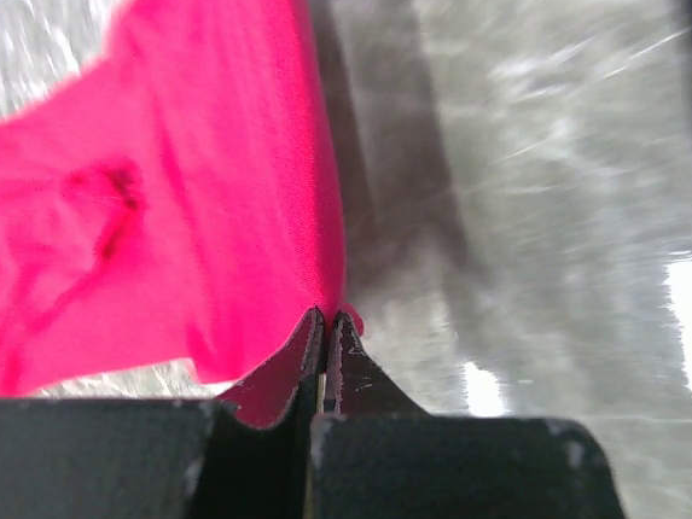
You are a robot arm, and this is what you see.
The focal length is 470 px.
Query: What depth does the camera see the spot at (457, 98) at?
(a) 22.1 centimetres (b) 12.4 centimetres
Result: a
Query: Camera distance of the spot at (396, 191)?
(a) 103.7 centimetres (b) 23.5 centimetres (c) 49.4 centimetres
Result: b
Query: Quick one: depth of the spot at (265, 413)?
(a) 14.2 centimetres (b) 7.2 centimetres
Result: b
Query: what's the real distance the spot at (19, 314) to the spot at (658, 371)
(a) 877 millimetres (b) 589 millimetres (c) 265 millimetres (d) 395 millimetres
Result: d
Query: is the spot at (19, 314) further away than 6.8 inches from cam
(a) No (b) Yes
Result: b
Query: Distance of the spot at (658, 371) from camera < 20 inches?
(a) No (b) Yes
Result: b
